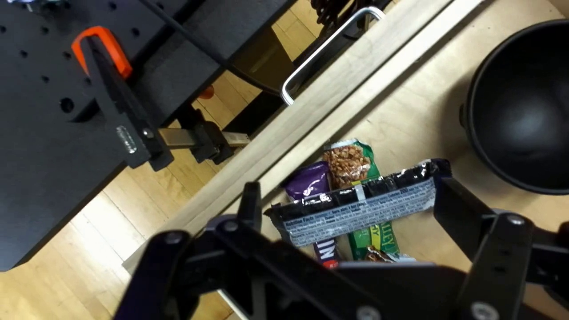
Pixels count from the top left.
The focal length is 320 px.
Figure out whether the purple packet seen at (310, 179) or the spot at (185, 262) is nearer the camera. the spot at (185, 262)
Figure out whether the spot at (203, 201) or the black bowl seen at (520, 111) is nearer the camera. the spot at (203, 201)
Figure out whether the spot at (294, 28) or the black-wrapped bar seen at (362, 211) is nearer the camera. the black-wrapped bar seen at (362, 211)
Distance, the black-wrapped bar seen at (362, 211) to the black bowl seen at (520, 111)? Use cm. 15.7 cm
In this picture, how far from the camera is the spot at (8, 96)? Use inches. 10.4 in
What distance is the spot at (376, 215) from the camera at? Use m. 0.272 m
